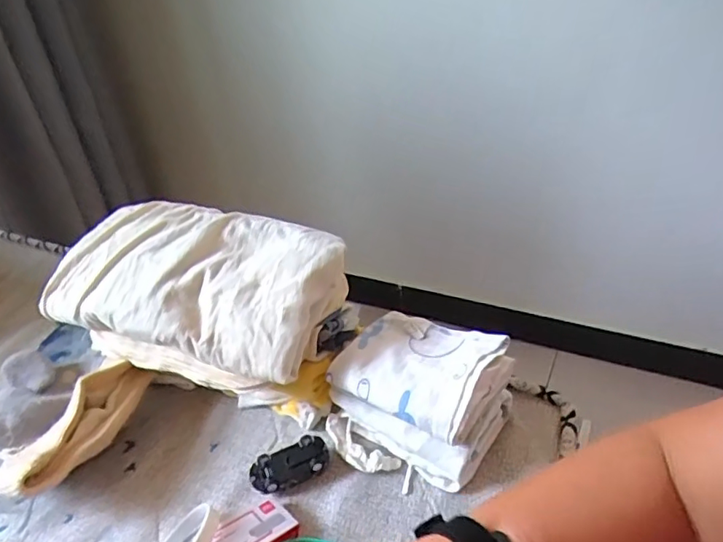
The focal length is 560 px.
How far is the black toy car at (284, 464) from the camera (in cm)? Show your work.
Opposite edges: (250, 483), (328, 447)
Real span ≈ 7.1 cm
Apparent span = √((328 − 250)² + (483 − 447)²) = 86 px
Depth = focal length × real span / apparent span = 560 × 7.1 / 86 = 46.2 cm
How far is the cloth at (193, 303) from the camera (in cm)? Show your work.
Opposite edges: (50, 275), (315, 356)
Real span ≈ 25.4 cm
Apparent span = √((315 − 50)² + (356 − 275)²) = 277 px
Depth = focal length × real span / apparent span = 560 × 25.4 / 277 = 51.4 cm
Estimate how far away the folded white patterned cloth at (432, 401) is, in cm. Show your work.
Opposite edges: (344, 348), (490, 447)
Real span ≈ 14.8 cm
Apparent span = √((490 − 344)² + (447 − 348)²) = 176 px
Depth = focal length × real span / apparent span = 560 × 14.8 / 176 = 47.1 cm
